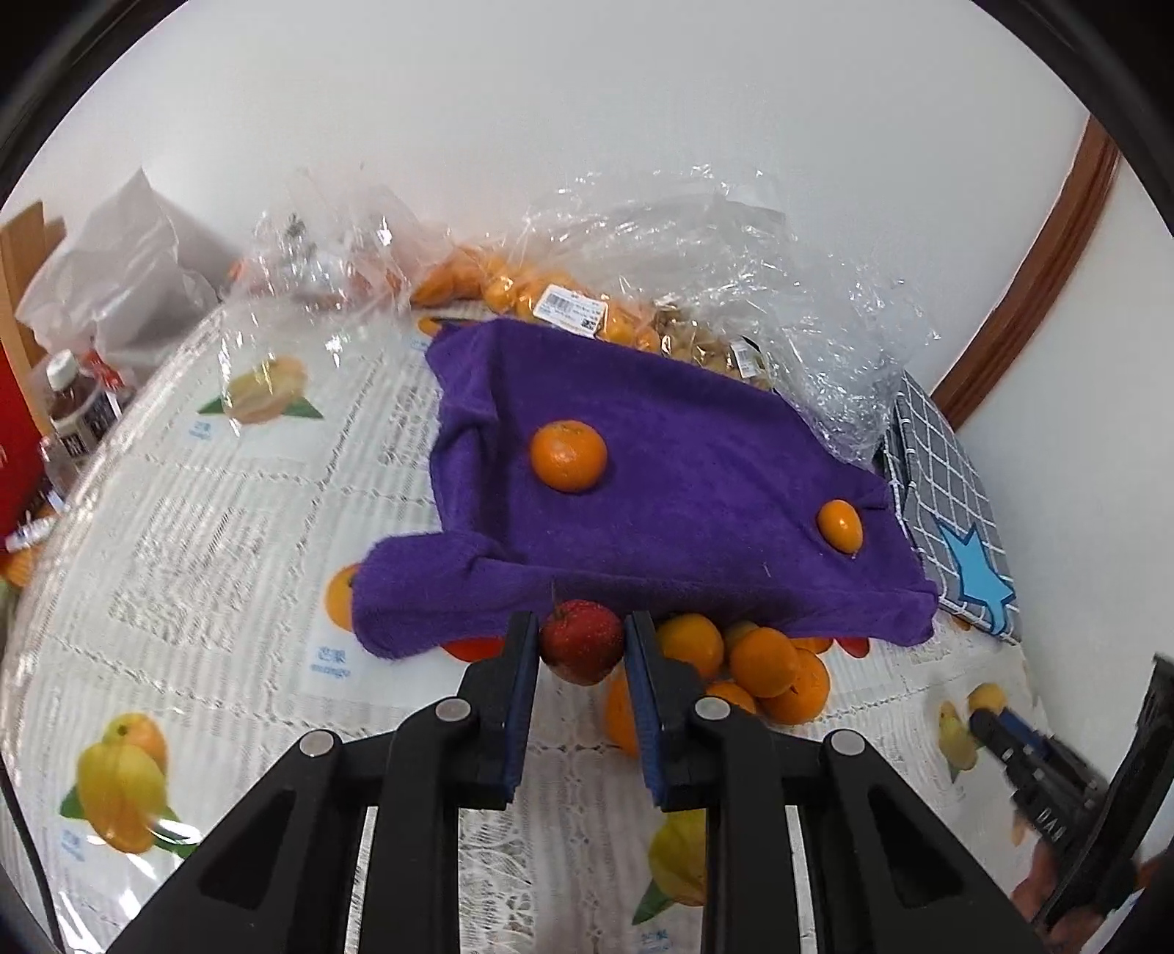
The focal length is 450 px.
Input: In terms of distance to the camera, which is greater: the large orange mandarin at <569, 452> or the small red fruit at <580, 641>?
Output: I think the large orange mandarin.
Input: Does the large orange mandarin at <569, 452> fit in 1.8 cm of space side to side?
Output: No
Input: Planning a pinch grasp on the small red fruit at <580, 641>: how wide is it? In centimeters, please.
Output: Best guess: 2.1 cm.
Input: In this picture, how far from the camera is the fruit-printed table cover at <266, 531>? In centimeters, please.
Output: Maybe 17.8 cm.
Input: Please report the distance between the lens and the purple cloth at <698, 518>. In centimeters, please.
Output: The camera is 27.4 cm from the purple cloth at <698, 518>.
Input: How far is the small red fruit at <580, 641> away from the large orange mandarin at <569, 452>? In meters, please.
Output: The distance is about 0.140 m.
